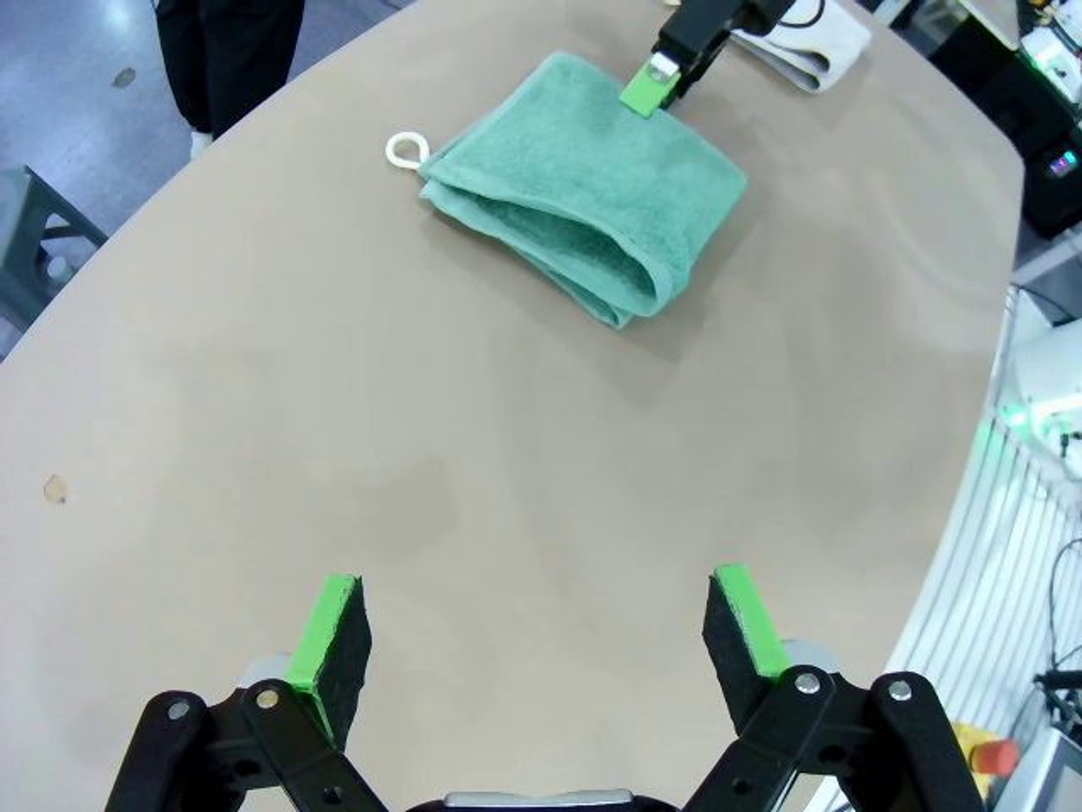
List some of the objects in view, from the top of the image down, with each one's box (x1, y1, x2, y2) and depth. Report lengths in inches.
1. white cloth: [732, 0, 871, 93]; 18.4 in
2. green towel: [419, 52, 746, 326]; 15.7 in

